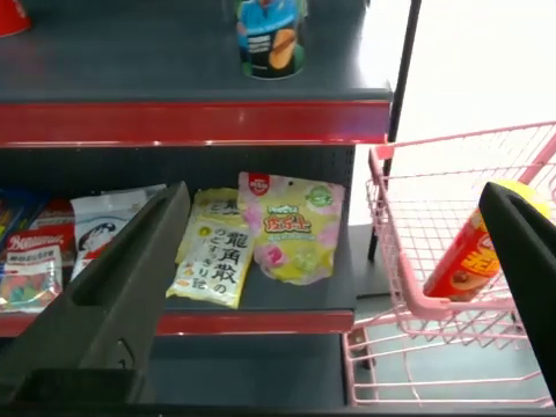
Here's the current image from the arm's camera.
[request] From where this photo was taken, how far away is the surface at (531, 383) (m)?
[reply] about 0.994 meters
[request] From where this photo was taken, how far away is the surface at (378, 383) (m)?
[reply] about 0.930 meters
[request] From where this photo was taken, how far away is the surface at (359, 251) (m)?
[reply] about 1.312 meters
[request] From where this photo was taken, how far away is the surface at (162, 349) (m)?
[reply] about 1.030 meters
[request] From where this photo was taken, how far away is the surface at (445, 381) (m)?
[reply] about 1.013 meters
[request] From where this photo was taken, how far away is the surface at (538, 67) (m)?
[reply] about 2.221 meters
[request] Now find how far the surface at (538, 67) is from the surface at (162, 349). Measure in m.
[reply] about 2.530 meters
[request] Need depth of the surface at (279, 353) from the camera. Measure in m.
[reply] about 0.994 meters
